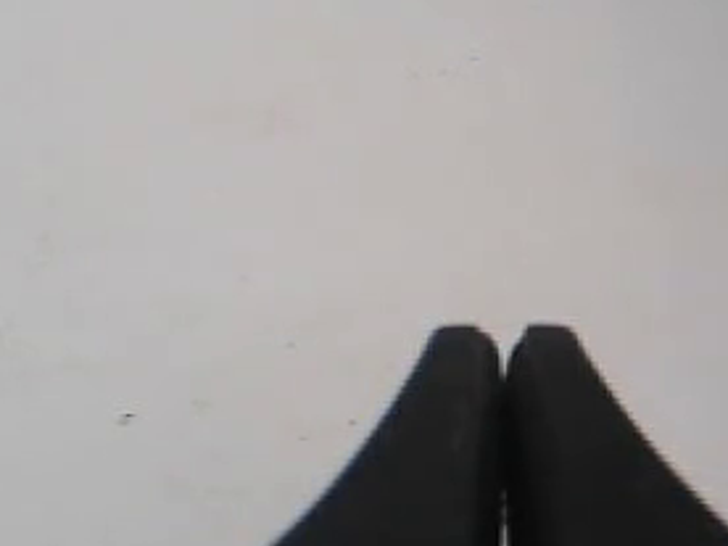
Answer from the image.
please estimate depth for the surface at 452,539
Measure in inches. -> Depth: 3.2 inches.
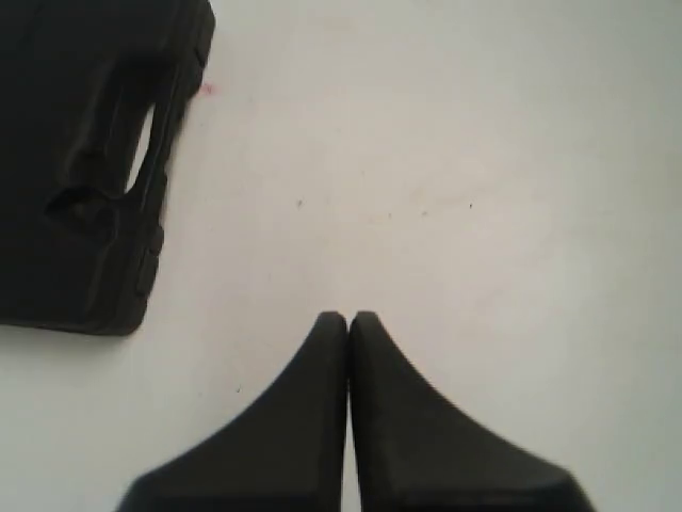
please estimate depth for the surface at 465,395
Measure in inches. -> Depth: 12.4 inches.
